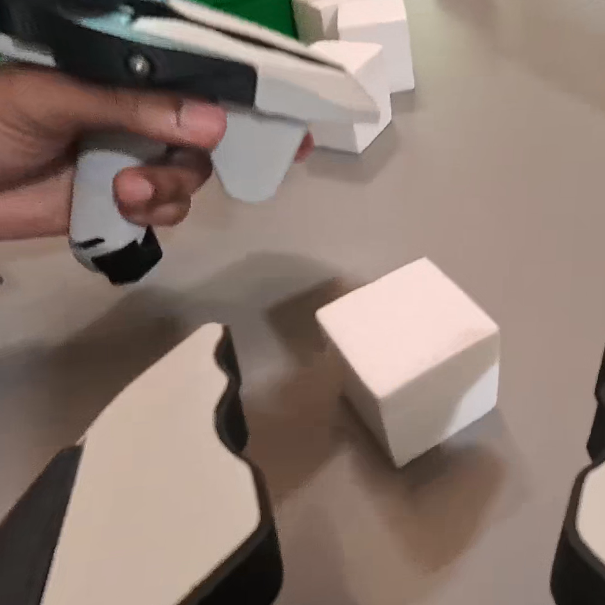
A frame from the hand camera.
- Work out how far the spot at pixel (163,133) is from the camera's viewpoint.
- 211 mm
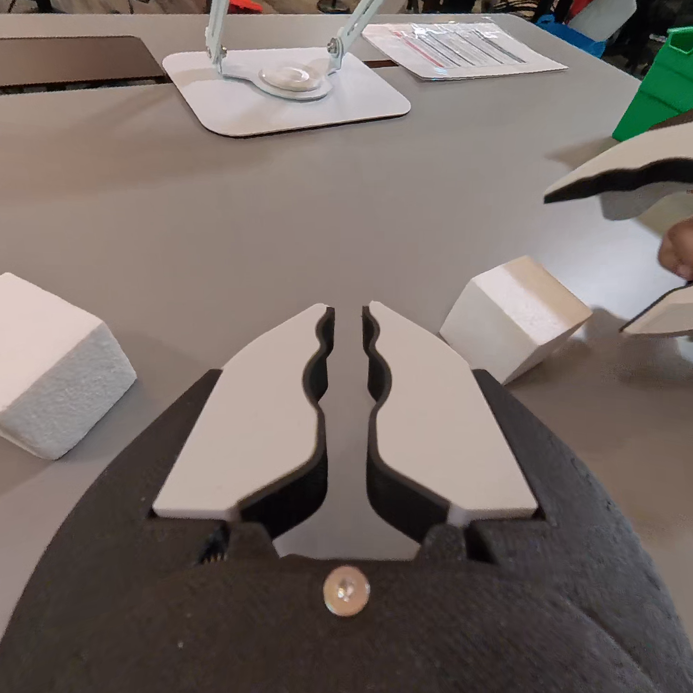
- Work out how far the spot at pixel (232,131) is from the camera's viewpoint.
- 323 mm
